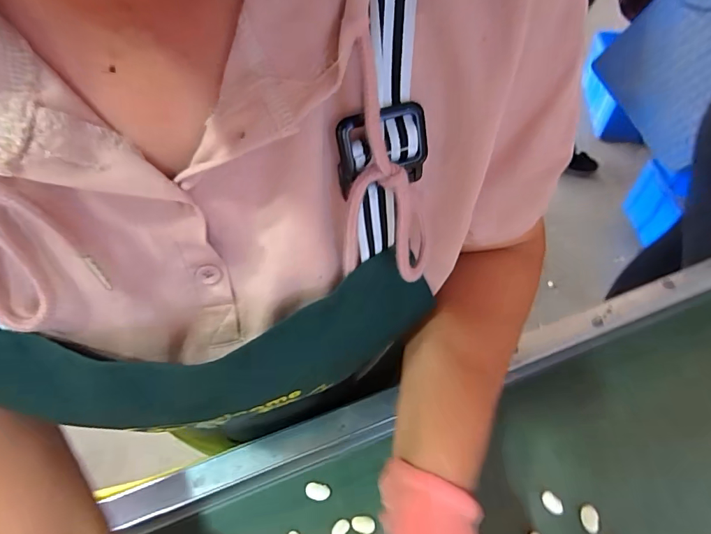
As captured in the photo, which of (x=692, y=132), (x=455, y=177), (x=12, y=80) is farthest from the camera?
(x=692, y=132)

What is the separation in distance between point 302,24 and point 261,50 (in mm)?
18

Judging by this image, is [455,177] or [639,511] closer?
[455,177]

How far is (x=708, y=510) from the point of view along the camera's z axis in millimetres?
371

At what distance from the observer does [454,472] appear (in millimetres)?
248

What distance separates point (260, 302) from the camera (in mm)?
219

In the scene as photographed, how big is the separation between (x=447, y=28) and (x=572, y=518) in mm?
398

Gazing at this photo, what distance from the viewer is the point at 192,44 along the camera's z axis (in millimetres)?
165

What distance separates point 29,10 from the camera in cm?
14.7

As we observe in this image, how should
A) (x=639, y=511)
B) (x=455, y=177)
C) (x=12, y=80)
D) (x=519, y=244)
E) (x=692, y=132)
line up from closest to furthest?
(x=12, y=80) → (x=455, y=177) → (x=519, y=244) → (x=639, y=511) → (x=692, y=132)

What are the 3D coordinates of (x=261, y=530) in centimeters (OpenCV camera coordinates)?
(-8.0, 22.6, 36.9)

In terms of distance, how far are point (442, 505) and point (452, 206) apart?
0.512 feet

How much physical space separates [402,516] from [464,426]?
0.210 ft

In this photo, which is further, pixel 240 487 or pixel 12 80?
pixel 240 487

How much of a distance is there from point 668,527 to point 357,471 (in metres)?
0.267

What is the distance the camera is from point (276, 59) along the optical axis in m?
0.162

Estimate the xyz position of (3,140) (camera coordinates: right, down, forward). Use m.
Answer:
(-0.115, -0.041, 0.141)

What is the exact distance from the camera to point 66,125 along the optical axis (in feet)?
0.492

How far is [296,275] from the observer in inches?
8.06

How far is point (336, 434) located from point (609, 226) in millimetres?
1463

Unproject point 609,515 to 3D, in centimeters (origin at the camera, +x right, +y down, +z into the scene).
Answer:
(21.8, 21.3, 36.9)

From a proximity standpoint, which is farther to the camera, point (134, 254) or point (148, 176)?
point (134, 254)

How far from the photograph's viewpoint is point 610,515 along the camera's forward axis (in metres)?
0.369
